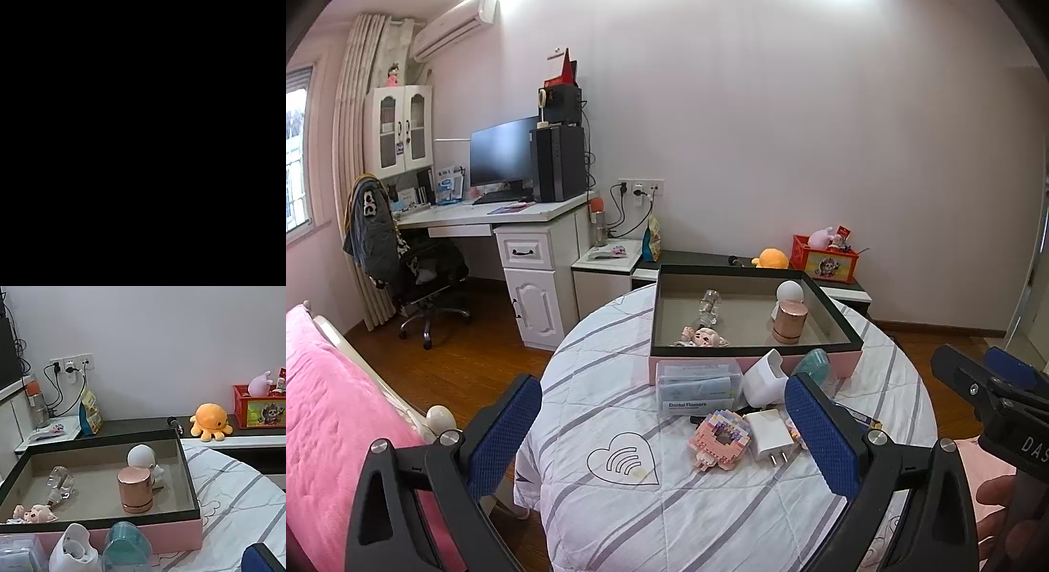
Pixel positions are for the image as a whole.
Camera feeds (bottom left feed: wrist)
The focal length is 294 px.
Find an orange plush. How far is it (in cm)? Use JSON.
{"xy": [211, 421], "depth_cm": 123.2}
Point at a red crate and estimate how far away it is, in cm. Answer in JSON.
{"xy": [268, 406], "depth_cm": 121.7}
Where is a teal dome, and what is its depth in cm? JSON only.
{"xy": [125, 551], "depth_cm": 29.1}
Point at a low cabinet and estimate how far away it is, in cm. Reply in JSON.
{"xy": [275, 442], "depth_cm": 113.8}
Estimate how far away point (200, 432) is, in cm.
128.1
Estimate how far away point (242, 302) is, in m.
1.19
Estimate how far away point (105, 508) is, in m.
0.43
